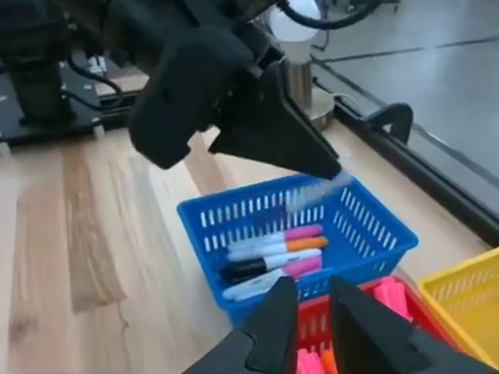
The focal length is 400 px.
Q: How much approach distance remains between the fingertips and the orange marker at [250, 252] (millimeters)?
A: ~210 mm.
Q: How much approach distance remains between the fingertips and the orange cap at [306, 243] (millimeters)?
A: ~222 mm.
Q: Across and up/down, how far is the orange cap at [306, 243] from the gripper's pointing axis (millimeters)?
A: Right by 17 mm / down by 84 mm.
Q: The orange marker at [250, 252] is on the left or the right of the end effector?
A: Left.
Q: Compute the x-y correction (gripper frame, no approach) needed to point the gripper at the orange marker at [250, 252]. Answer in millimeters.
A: Left by 31 mm / down by 87 mm.
